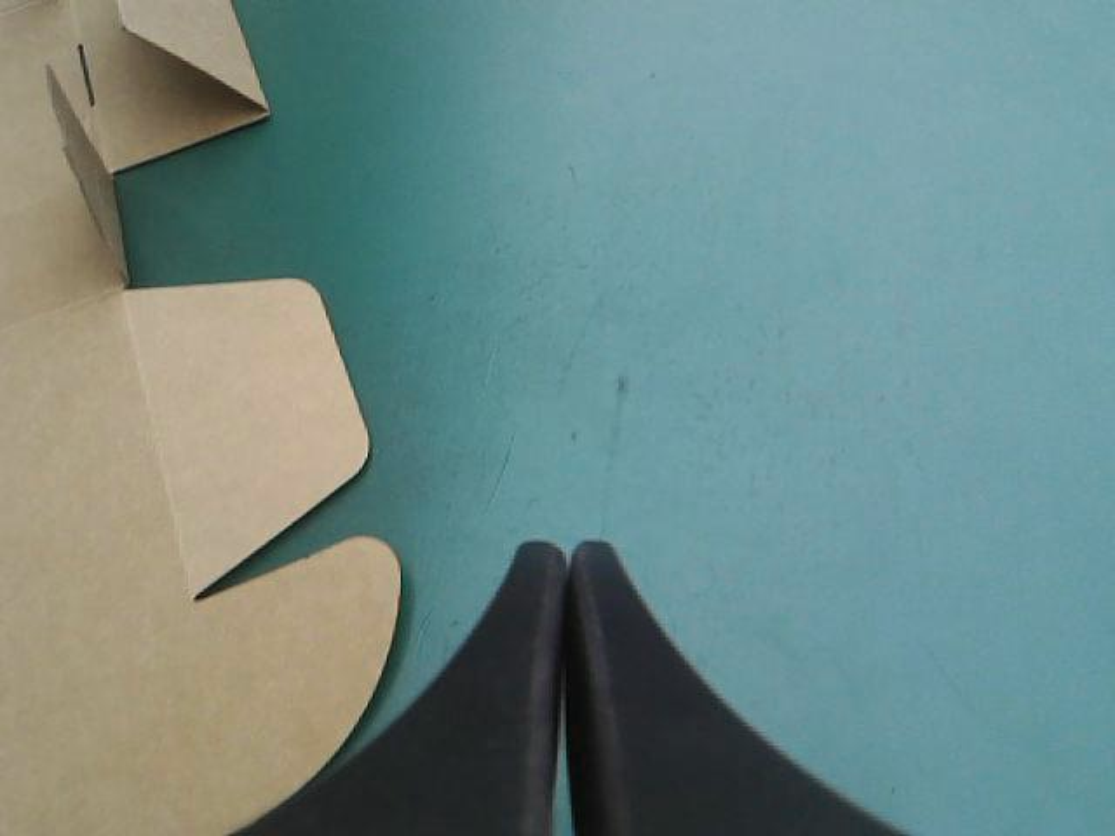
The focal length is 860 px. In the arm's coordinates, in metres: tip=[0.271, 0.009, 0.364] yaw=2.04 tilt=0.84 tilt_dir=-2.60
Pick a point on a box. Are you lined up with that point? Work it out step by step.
Box: at (157, 521)
Going straight down, the gripper lands at: (600, 749)
Gap right in the image ≈ -0.219 m
Gap up in the image ≈ 0.100 m
Image right, in the arm's axes = (cos(yaw), sin(yaw)) = (cos(2.04), sin(2.04)) = (-0.452, 0.892)
Image up, in the arm's axes = (-sin(yaw), cos(yaw)) = (-0.892, -0.452)
Move = gap right × image right + gap up × image up = -0.219 × (-0.452, 0.892) + 0.100 × (-0.892, -0.452) = (0.010, -0.241) m
Goal = tip + move = (0.271, 0.009) + (0.010, -0.241) = (0.281, -0.232) m
Distance to move = √(0.010² + (-0.241)²) = 0.241 m
Lined up (within 0.02 m)? 0.241 ≥ 0.02, so no
